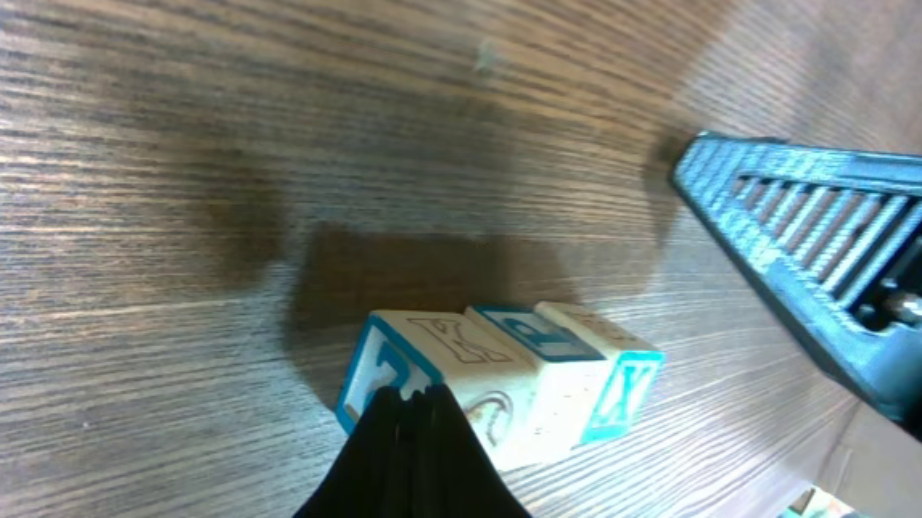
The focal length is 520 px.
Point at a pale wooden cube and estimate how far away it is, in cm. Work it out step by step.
Pixel: (423, 348)
Endpoints: (351, 360), (530, 404)
Apparent span = √((530 - 351)² + (404 - 360)²) = 184 px
Actual span ≈ 4.2 cm
Distance = focal length × actual span / apparent span = 520 × 4.2 / 184 = 11.9 cm
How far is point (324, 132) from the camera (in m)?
0.10
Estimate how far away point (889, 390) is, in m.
0.12
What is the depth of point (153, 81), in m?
0.08
